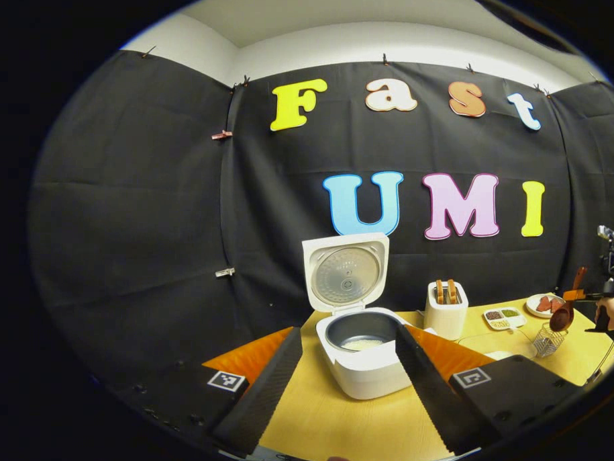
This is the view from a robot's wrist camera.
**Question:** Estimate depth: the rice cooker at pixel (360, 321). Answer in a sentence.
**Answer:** The rice cooker at pixel (360, 321) appears at a camera distance of 572 mm.

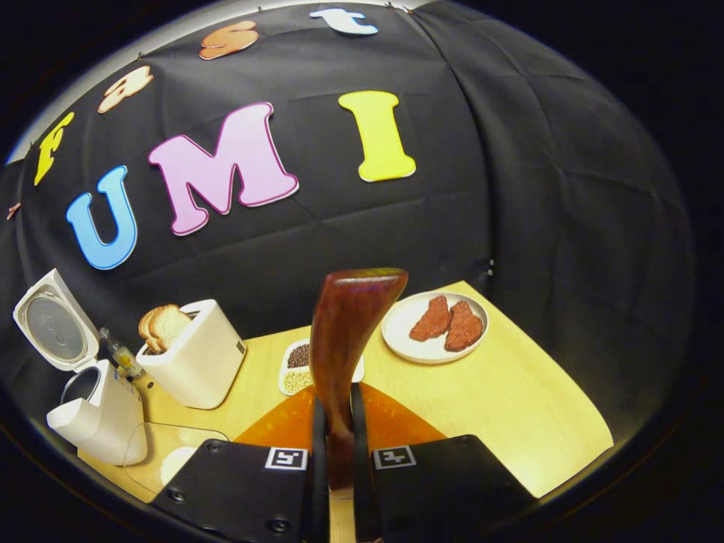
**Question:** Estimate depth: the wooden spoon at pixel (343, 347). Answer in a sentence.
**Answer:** The wooden spoon at pixel (343, 347) appears at a camera distance of 87 mm.

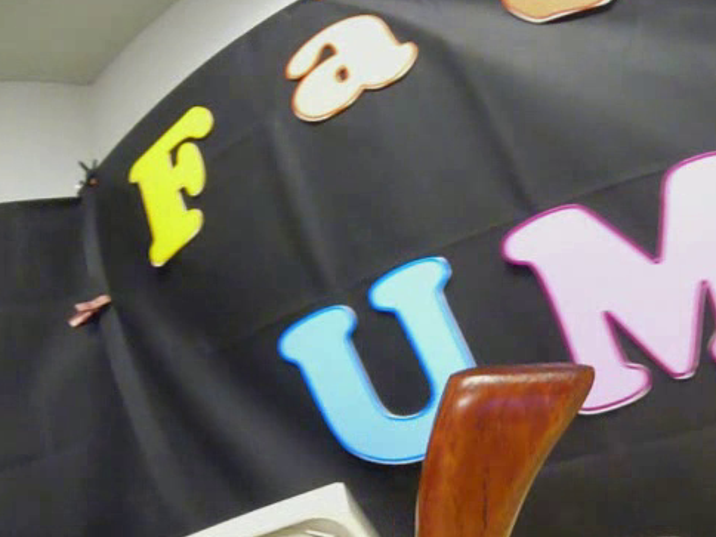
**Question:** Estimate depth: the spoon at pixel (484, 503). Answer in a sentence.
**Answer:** The spoon at pixel (484, 503) appears at a camera distance of 83 mm.

